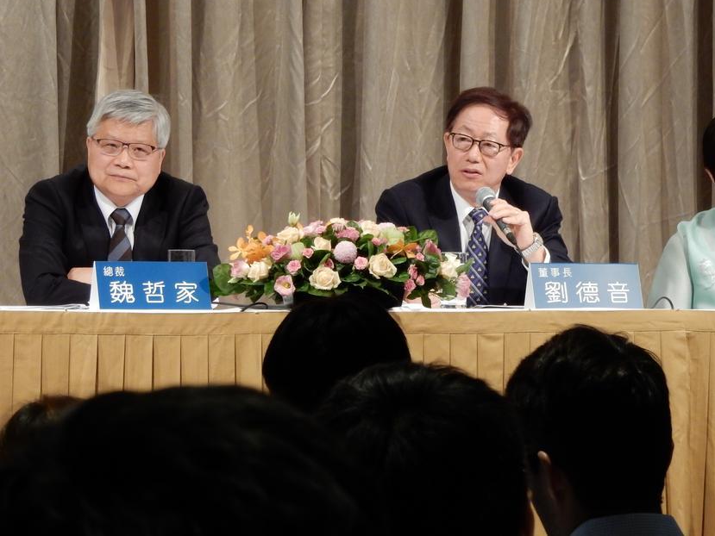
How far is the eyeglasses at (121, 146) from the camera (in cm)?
1009.0
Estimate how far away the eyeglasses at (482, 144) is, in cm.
1018.6
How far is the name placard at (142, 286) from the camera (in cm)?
975.0
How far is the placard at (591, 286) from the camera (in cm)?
985.0
